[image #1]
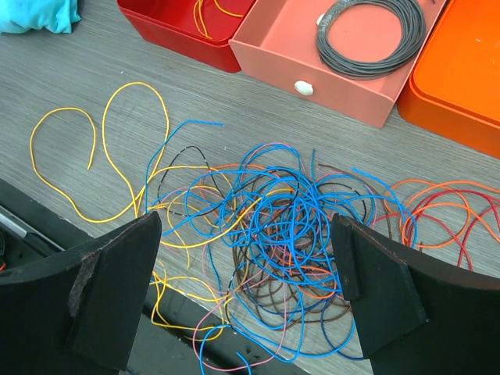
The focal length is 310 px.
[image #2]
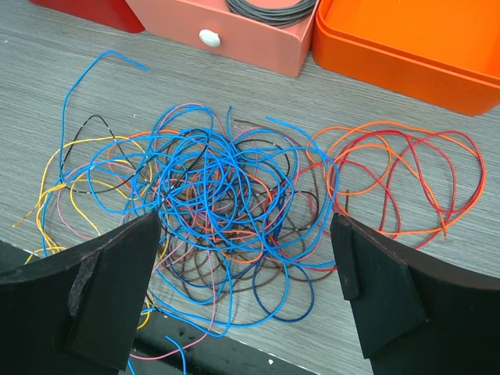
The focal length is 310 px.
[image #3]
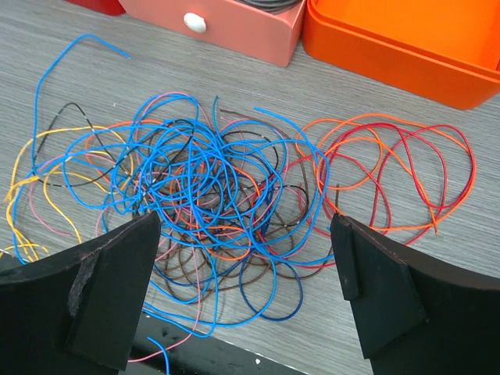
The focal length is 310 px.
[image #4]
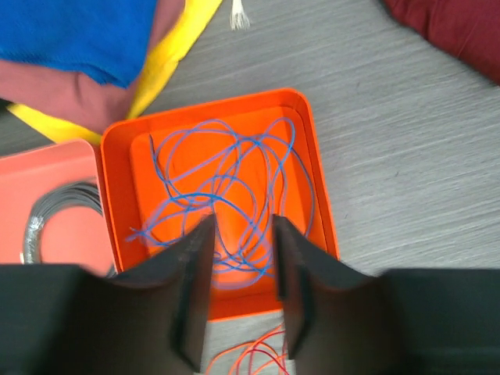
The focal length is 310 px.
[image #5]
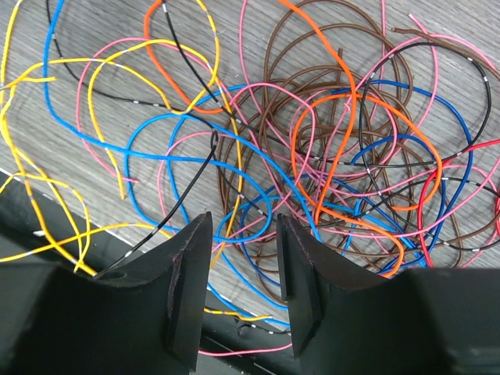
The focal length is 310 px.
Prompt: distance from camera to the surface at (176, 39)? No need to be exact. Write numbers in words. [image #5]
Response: sixteen centimetres

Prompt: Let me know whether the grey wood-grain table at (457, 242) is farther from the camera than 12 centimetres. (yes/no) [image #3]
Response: yes

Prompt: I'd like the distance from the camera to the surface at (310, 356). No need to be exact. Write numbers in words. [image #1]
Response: thirty centimetres

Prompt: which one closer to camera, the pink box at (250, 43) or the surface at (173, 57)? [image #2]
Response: the pink box at (250, 43)

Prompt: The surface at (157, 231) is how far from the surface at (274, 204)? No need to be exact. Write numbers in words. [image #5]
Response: seven centimetres

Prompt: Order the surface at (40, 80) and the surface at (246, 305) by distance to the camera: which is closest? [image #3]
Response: the surface at (246, 305)

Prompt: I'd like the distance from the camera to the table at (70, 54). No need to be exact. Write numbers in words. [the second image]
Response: thirty-six centimetres

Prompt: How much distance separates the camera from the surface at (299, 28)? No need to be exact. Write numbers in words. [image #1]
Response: thirty-eight centimetres

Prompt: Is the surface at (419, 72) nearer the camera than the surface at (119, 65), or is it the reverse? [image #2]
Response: the surface at (419, 72)

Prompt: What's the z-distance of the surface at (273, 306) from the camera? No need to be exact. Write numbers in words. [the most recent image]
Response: twenty centimetres

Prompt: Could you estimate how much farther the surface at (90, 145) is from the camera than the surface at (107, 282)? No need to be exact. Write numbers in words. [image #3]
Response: twenty-one centimetres

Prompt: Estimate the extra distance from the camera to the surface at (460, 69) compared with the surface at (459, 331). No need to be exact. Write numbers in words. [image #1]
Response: twenty-six centimetres

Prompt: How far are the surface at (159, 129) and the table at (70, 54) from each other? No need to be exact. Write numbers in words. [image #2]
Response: fifteen centimetres

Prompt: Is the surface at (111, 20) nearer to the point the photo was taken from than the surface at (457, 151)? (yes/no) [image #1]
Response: no

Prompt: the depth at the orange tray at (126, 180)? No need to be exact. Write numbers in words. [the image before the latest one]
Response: thirty centimetres

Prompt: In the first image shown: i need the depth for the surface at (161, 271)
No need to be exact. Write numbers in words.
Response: thirty-six centimetres

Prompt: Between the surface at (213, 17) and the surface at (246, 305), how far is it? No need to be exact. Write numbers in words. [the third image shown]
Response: twenty-six centimetres

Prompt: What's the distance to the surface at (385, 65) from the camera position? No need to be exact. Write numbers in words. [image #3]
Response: twenty-seven centimetres

